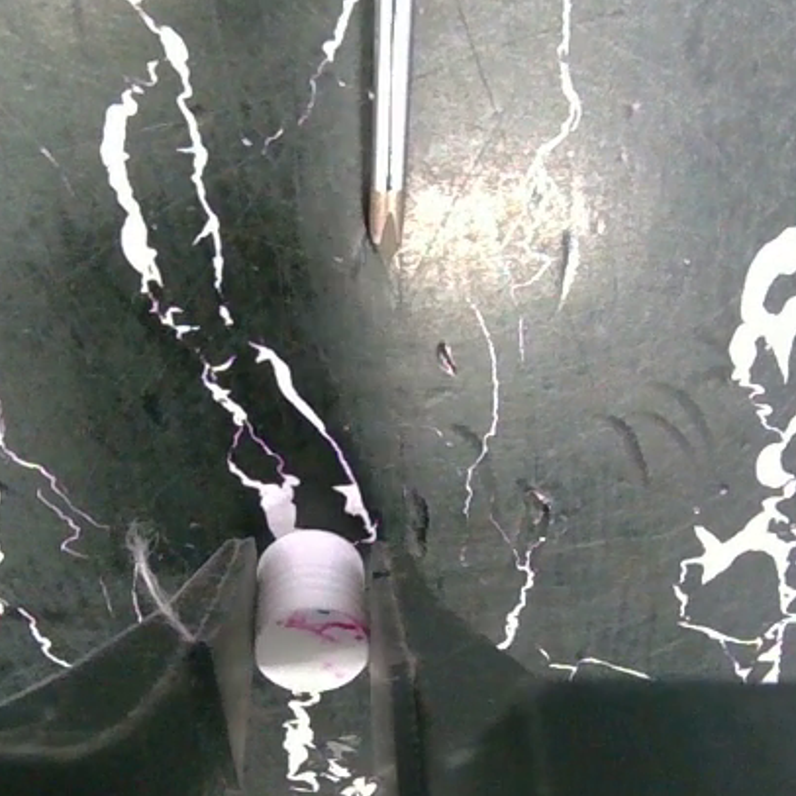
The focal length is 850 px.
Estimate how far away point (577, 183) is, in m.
0.127
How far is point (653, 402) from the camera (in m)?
0.149
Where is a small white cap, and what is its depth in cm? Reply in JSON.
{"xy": [310, 573], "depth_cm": 14.4}
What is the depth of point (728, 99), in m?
0.123
